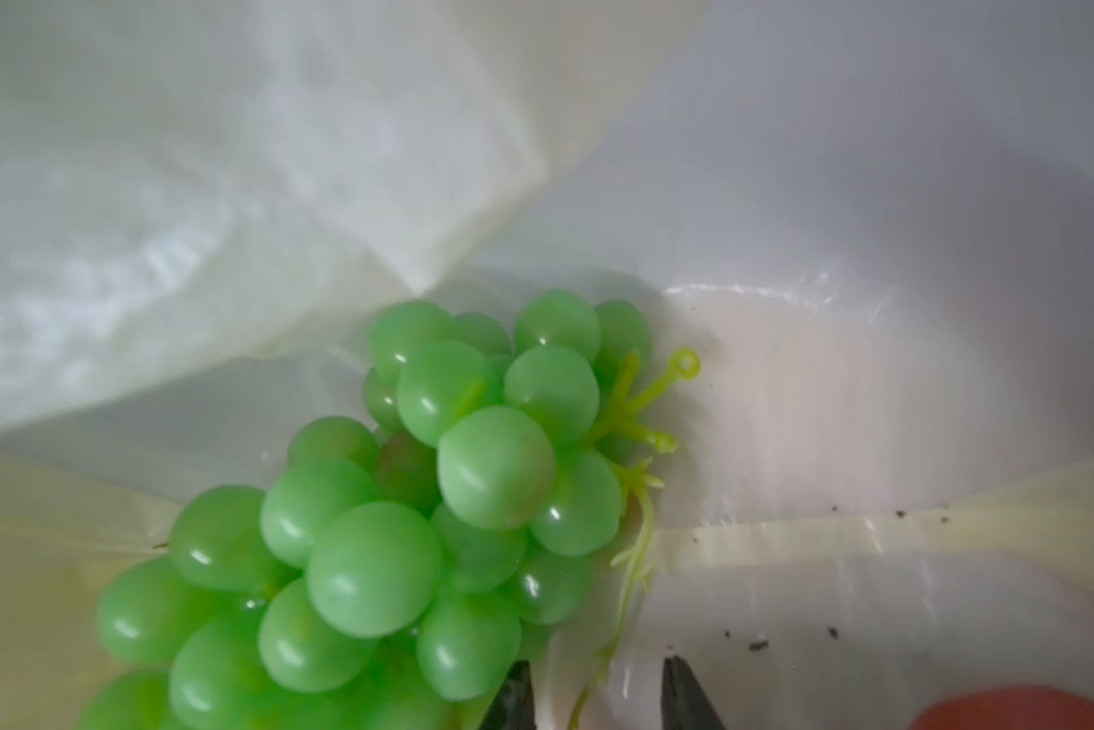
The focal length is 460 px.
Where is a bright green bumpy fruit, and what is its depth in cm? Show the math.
Pixel: (495, 453)
Edge pixels: (437, 471), (555, 466)
Apparent size = √((555 − 437)² + (471 − 466)²) = 118 px
True size ≈ 2.0 cm
Depth = focal length × true size ÷ apparent size = 460 × 2.0 ÷ 118 = 7.8 cm
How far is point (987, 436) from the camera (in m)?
0.104
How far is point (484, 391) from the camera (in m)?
0.091
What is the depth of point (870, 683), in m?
0.098
